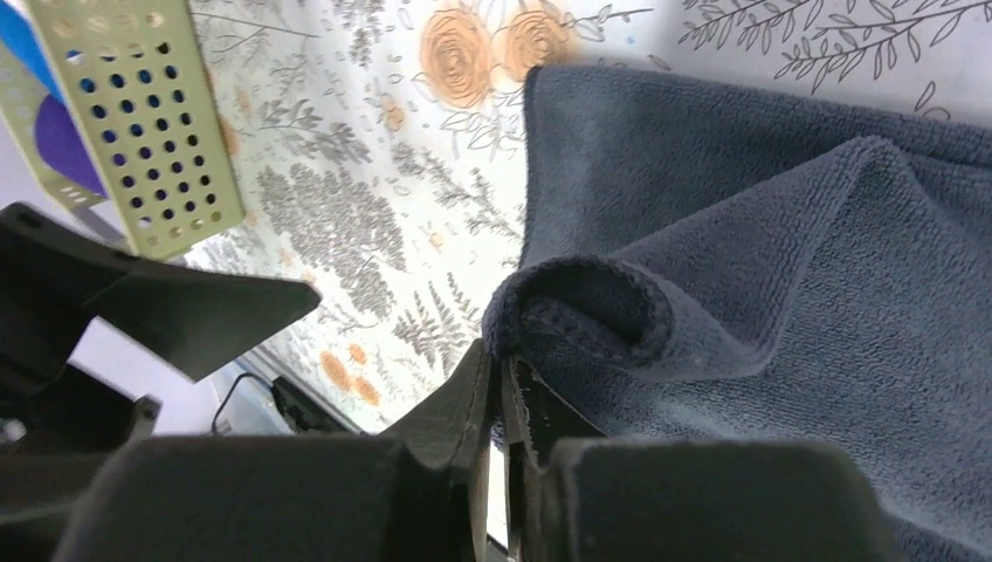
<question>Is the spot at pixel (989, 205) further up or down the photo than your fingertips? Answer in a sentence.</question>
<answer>In the photo, the spot at pixel (989, 205) appears further up.</answer>
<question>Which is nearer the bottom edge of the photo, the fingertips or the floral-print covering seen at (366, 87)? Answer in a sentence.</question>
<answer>The fingertips are nearer the bottom of the photo than the floral-print covering seen at (366, 87).</answer>
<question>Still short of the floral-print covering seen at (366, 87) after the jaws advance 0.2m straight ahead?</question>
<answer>no</answer>
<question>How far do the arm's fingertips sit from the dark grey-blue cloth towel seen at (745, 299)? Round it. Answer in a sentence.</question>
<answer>It's 0.07m.</answer>
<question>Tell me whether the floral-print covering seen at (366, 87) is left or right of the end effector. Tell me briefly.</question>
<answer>Looks like left.</answer>
